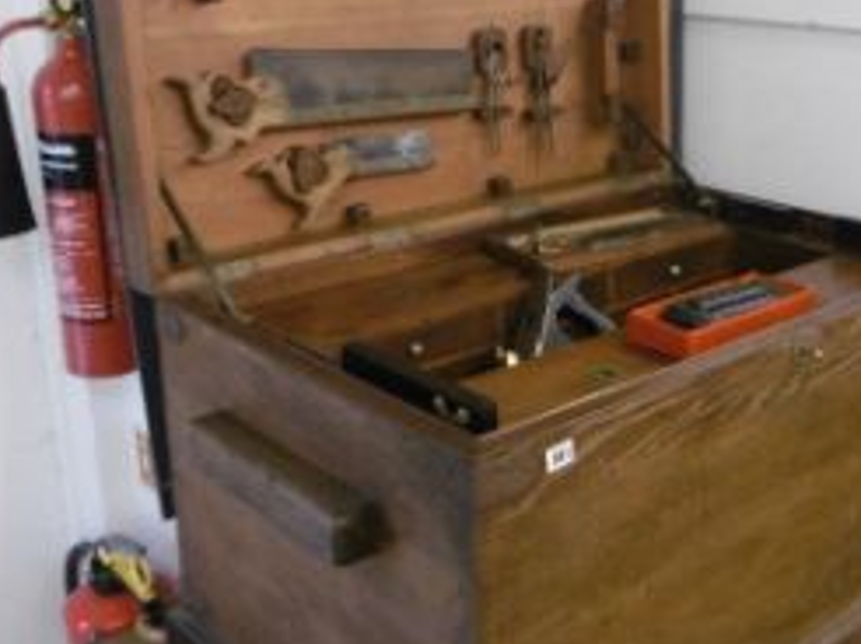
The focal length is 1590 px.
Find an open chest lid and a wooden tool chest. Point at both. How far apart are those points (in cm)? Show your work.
Open chest lid: at (365, 15), depth: about 218.6 cm
Wooden tool chest: at (477, 320), depth: about 210.1 cm
Offset in the image plane: about 44.3 cm
Depth offset = 218.6 - 210.1 = 8.5 cm
Total distance = sqrt(offset in the image plane^2 + depth offset^2) = sqrt(44.3^2 + 8.5^2) = 45.1 cm
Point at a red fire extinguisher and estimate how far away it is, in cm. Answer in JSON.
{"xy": [61, 187], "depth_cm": 214.7}
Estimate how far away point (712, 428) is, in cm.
181.0
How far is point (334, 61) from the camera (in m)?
2.155
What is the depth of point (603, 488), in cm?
171.1
